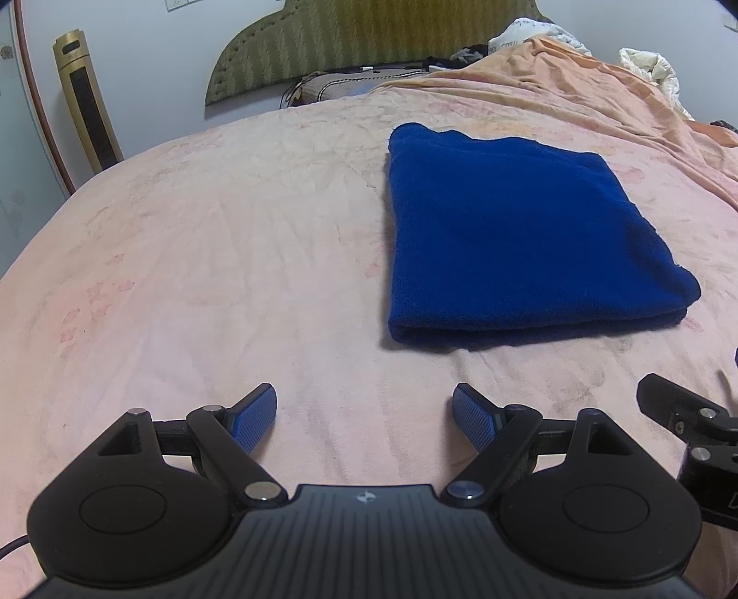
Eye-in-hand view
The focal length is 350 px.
Input: Looking at this photo, is the pink bed sheet at (231,258) farther from the camera than the surface at (260,176)? Return a boolean.
Output: False
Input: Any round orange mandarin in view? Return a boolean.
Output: False
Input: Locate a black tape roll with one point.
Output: There isn't a black tape roll in this view.
Input: is the surface at (501,361) nearer to camera compared to the surface at (149,197)
Return a boolean.
Output: True
